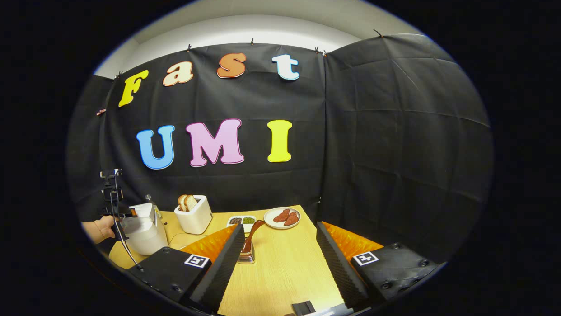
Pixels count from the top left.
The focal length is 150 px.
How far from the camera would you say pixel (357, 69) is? 702 mm
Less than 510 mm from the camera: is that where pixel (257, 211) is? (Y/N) N
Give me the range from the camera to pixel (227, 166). 840 mm
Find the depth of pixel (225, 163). 836 mm
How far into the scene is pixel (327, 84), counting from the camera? 959 mm
